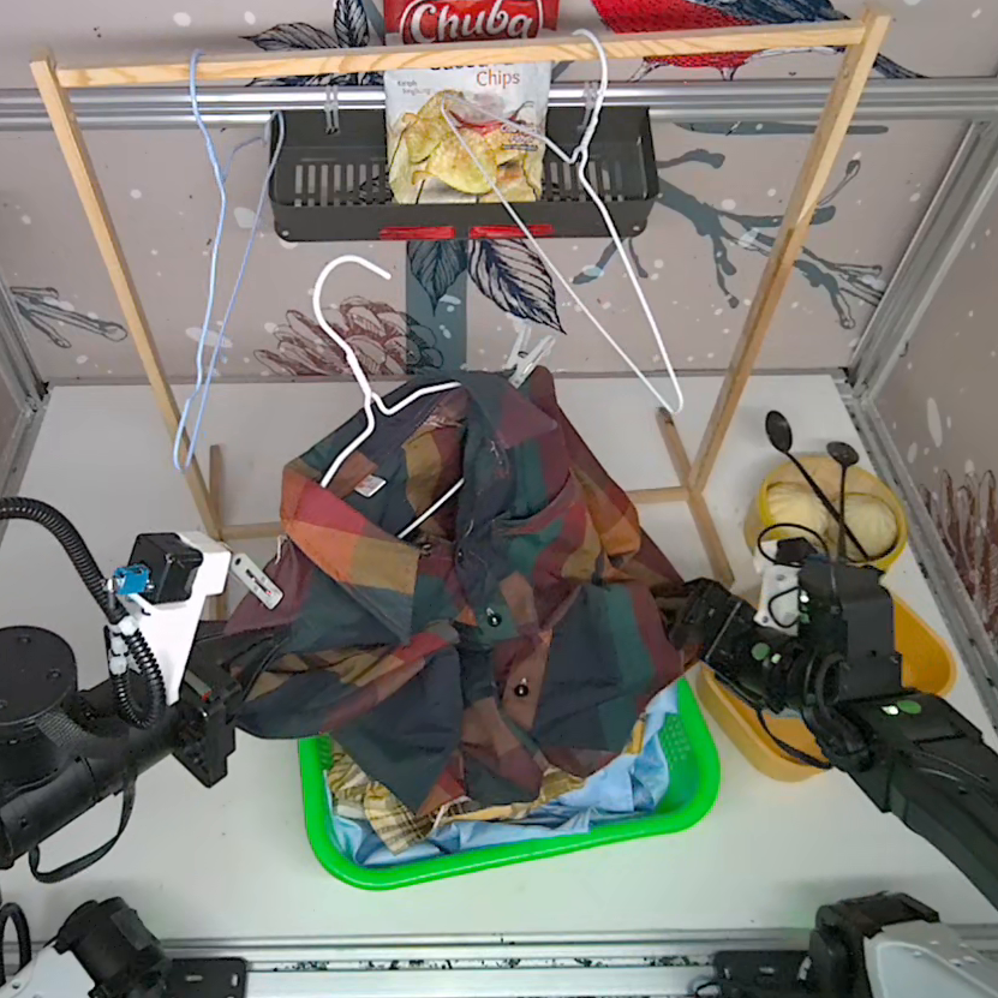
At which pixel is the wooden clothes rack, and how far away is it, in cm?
(195, 472), 96.3 cm
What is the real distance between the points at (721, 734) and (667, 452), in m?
0.383
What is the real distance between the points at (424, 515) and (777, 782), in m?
0.495
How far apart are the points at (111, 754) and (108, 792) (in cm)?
2.2
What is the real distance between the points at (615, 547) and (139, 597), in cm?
52.3
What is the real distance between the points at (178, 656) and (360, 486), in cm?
18.9
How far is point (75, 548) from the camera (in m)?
0.436
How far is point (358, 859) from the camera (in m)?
0.772
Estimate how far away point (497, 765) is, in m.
0.725
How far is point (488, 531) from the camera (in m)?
0.732
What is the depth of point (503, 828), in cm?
77.2
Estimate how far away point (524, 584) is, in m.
0.737
